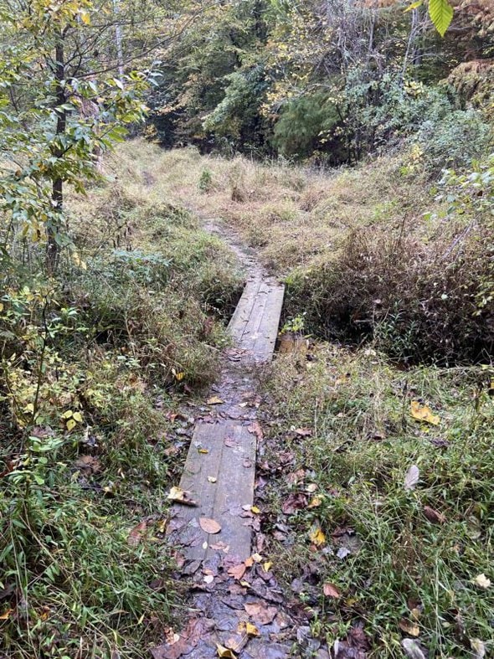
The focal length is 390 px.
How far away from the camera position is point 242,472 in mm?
2654

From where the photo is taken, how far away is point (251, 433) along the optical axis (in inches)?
120

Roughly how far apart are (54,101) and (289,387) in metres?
3.59

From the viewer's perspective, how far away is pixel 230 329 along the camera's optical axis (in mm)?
4602

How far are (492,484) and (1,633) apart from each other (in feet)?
7.84

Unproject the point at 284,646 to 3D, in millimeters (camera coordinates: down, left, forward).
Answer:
(1396, -164, 1732)

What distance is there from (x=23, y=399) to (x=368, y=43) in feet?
39.0

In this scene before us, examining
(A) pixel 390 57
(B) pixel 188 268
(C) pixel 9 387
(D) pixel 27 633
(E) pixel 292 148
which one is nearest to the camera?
(D) pixel 27 633

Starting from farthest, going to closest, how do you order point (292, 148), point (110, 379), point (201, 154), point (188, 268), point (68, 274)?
1. point (201, 154)
2. point (292, 148)
3. point (188, 268)
4. point (68, 274)
5. point (110, 379)

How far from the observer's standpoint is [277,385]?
139 inches

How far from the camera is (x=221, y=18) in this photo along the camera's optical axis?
6.84 metres

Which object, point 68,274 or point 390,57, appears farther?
point 390,57

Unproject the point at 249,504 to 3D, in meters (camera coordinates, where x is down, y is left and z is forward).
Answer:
(1.08, -0.02, 2.42)

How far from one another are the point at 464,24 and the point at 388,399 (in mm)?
9631

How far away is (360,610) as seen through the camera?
1.83 metres

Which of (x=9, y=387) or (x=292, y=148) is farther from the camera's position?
(x=292, y=148)

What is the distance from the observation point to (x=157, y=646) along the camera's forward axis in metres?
1.68

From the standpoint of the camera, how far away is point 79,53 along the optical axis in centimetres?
376

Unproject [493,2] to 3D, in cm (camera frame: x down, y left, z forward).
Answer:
(-616, -465, 741)

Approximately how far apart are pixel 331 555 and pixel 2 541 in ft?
5.14

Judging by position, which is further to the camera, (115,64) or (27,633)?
(115,64)

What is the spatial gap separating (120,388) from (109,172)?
8.56 m

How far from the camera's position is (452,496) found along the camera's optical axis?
2.18m
